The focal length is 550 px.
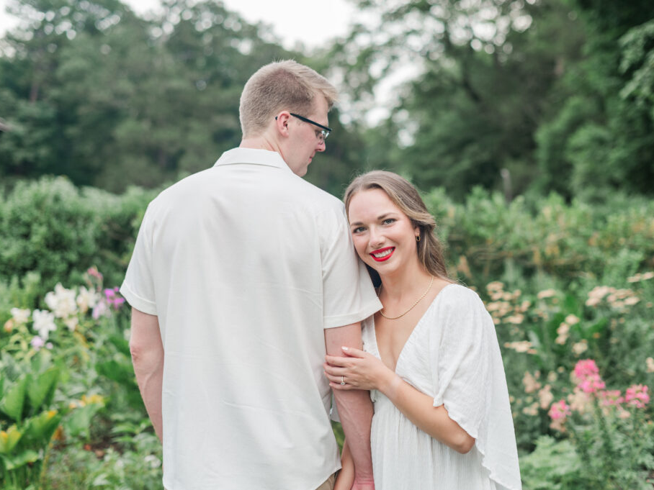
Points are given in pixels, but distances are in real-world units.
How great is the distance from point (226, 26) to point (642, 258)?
34.2 m

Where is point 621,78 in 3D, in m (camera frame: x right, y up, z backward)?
(6.17, 3.49, -11.49)

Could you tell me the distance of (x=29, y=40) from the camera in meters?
28.4

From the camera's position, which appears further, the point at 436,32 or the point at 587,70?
the point at 436,32

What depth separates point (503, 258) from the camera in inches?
247

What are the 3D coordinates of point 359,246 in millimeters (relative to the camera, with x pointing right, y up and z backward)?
(100, -5, -1707)

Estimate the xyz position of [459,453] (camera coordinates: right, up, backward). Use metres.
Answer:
(0.40, -0.63, -1.64)

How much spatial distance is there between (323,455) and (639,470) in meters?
2.45

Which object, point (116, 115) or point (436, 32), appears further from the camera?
point (116, 115)

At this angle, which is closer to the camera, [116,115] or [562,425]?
[562,425]

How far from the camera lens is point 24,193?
22.8 ft

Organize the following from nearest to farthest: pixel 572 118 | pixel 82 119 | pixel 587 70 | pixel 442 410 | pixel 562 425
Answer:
pixel 442 410 → pixel 562 425 → pixel 587 70 → pixel 572 118 → pixel 82 119

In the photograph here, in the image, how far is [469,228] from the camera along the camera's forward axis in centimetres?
607

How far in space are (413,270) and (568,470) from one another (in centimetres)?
187

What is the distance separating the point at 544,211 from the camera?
6803mm

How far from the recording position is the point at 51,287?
668 centimetres

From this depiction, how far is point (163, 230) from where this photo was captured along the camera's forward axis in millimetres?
1599

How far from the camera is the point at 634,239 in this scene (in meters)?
6.57

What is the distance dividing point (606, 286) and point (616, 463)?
2.23 metres

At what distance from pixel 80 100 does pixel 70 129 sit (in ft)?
6.11

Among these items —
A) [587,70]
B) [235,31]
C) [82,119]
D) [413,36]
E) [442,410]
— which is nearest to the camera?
[442,410]

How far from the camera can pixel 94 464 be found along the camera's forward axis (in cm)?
333

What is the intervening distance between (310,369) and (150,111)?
98.7 feet
